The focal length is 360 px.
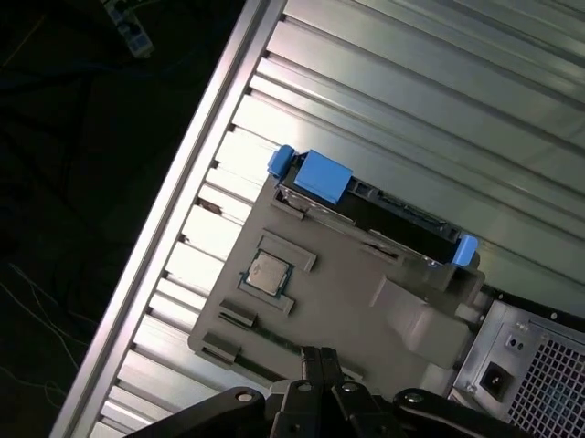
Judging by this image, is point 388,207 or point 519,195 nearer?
point 388,207

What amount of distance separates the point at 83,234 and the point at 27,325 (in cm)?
37.4

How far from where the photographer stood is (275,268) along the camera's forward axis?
1.118 ft

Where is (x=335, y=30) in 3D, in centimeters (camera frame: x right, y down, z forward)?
(4.3, -19.0, 35.2)

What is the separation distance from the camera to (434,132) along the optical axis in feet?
1.151

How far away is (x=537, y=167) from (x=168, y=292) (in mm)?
382

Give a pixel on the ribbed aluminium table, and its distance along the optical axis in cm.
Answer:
(411,91), 35.0 cm

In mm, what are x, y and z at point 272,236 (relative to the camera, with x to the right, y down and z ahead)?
(-18, 12, 337)

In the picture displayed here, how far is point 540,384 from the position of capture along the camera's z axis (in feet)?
0.875

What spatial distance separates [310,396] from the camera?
0.105 metres

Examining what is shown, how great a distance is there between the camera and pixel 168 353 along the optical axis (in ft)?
1.177

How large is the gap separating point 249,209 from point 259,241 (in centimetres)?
3.9

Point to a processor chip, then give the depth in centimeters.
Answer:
(270,272), 34.0 centimeters

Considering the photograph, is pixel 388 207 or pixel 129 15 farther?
pixel 129 15

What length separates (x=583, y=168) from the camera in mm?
347

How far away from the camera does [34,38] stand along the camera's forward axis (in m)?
1.161

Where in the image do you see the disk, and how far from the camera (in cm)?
(393, 211), 19.8 cm

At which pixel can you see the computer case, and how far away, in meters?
[538, 364], 0.275 meters

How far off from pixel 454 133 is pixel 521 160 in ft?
0.229

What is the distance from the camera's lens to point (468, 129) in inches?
13.75

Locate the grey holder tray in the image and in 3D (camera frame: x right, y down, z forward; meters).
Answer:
[366, 293], at (0.070, 0.067, 0.346)

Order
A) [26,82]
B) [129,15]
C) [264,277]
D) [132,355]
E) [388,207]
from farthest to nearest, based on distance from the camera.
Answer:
[129,15], [26,82], [132,355], [264,277], [388,207]
